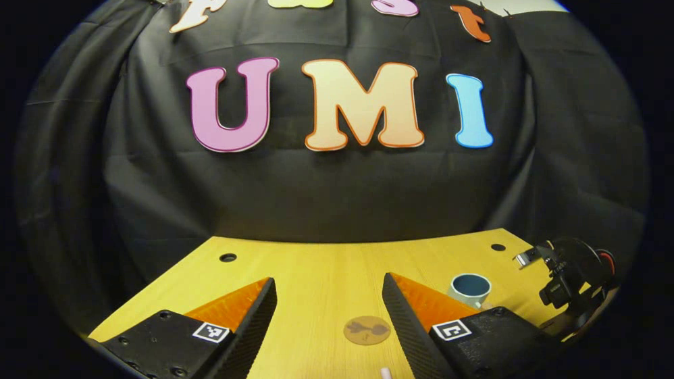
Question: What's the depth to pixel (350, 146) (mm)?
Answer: 577 millimetres

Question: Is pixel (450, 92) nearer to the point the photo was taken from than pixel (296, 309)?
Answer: No

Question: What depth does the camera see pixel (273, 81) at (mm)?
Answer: 516 millimetres

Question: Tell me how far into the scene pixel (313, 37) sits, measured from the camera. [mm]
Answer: 500 millimetres

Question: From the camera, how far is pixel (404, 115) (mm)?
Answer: 553 millimetres

